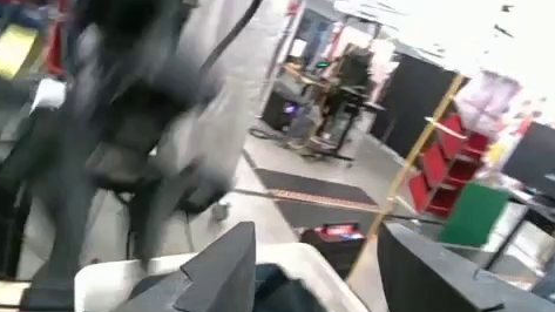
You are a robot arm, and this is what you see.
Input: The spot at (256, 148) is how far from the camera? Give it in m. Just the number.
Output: 4.005
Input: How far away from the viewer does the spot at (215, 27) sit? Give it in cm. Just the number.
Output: 198.8
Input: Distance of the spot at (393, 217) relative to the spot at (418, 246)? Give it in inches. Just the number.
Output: 146.9
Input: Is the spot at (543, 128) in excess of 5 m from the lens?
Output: No.
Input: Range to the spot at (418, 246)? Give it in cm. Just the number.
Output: 8.4
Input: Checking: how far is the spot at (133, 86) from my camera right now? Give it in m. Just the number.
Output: 0.257
